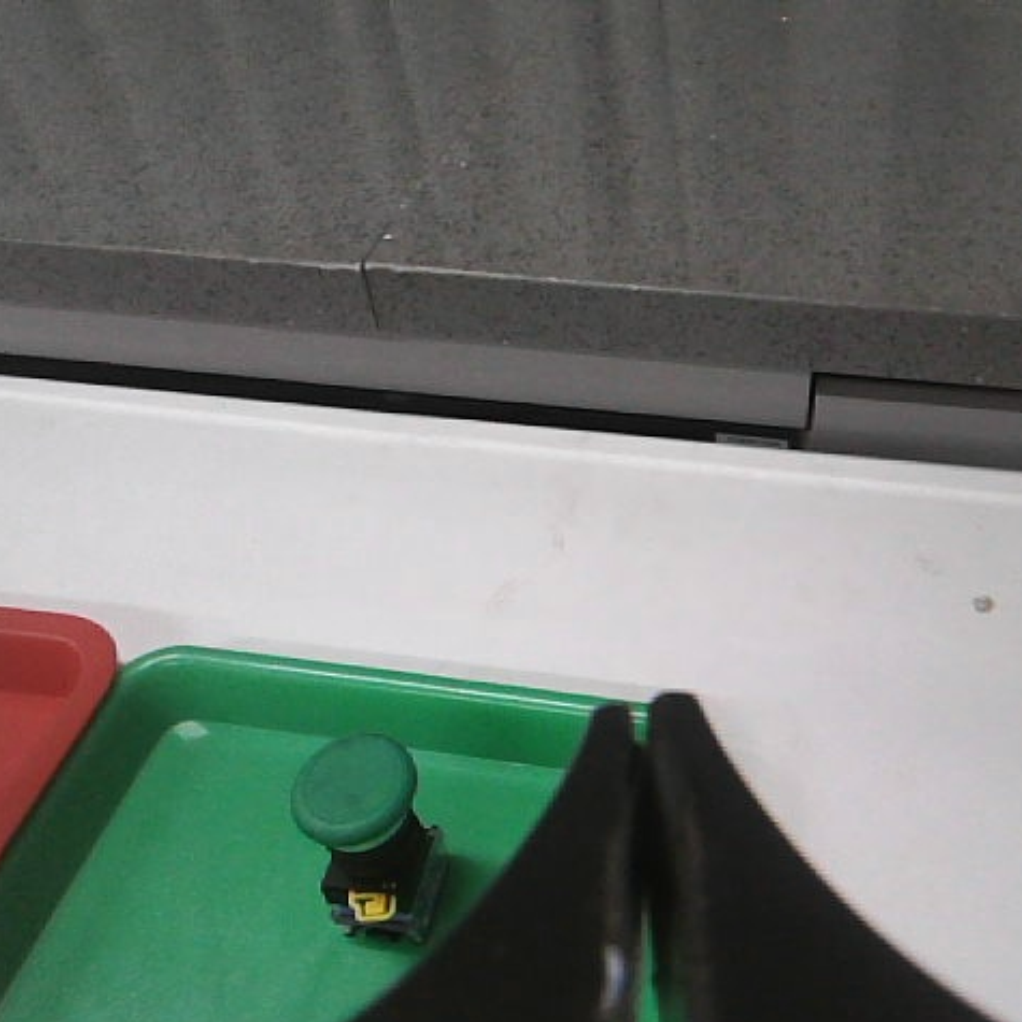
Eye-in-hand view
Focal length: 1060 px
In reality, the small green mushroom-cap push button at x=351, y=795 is 1.5 in wide.
